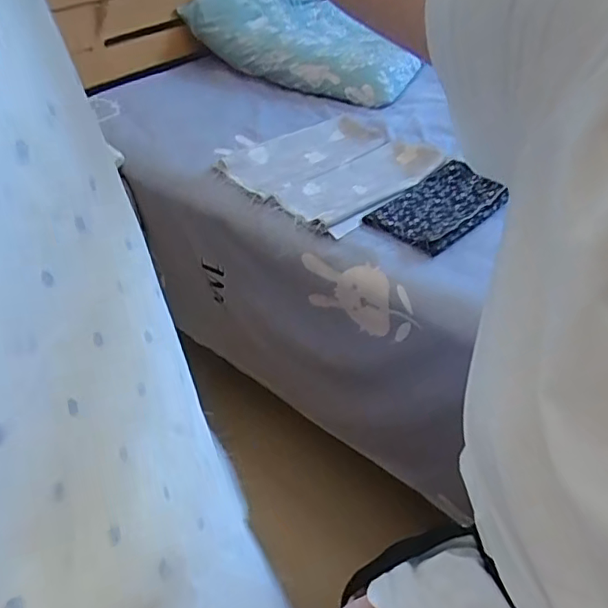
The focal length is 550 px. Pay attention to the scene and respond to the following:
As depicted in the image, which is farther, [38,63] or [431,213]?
[431,213]

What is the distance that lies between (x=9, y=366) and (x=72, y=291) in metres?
0.08

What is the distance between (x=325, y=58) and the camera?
956 millimetres

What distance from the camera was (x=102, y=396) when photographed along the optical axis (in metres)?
0.29

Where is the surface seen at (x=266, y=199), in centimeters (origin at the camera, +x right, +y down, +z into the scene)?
(-4.9, -13.7, 71.4)

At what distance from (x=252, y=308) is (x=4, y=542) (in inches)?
23.21

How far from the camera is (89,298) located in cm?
29.8

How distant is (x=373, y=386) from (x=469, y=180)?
30.3cm

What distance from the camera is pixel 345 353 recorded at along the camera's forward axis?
69.6 cm

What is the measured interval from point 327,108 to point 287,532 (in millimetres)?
684

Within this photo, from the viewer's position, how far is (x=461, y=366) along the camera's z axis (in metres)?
0.58

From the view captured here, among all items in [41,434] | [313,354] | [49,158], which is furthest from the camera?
[313,354]

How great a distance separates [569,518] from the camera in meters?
0.24

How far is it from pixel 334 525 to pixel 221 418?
23.1cm

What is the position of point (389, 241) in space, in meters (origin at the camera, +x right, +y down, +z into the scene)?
(0.101, -0.074, 0.650)

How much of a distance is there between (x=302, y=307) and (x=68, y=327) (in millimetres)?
458

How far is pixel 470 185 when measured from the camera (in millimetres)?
727

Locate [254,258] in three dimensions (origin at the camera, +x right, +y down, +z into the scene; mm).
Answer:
(-67, -61, 738)

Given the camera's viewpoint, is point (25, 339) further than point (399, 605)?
No

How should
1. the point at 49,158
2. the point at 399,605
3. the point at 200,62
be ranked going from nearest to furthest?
the point at 49,158 → the point at 399,605 → the point at 200,62

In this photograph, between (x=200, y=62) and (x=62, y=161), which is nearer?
(x=62, y=161)

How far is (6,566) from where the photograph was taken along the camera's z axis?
0.20 meters

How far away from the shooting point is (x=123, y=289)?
0.34 m
